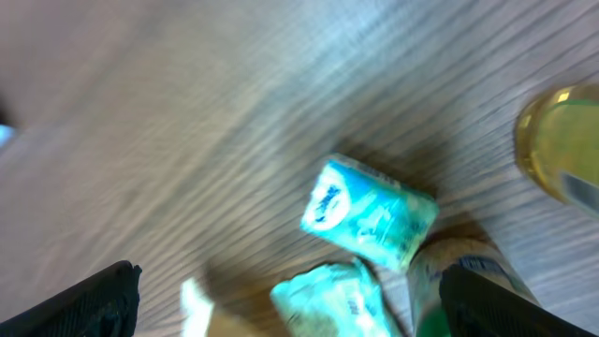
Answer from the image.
the mint-green crinkled plastic packet at 329,304 L/R of the gripper:
Right
remaining gripper advance to the mint-green crinkled plastic packet at 329,304:
8.6 cm
